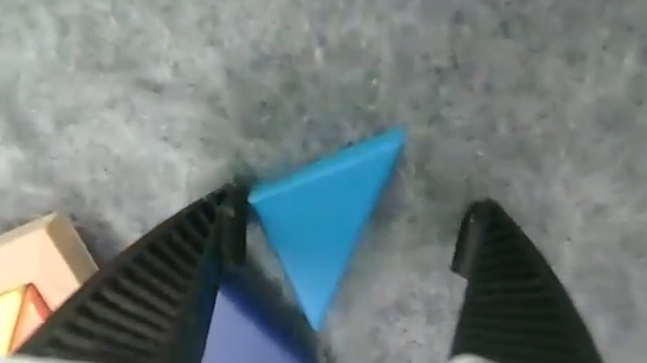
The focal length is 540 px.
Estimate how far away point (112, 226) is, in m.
0.124
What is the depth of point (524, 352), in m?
0.079
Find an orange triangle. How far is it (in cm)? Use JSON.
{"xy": [33, 312], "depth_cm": 12.0}
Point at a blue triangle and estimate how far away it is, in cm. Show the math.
Position in the image: (312, 212)
Edges: (262, 184), (360, 230)
Size in pixels = √((360 - 262)² + (230 - 184)²) = 108 px
Physical size ≈ 2.3 cm
Distance = focal length · physical size / size in pixels = 540 · 2.3 / 108 = 11.5 cm
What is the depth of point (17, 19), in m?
0.113
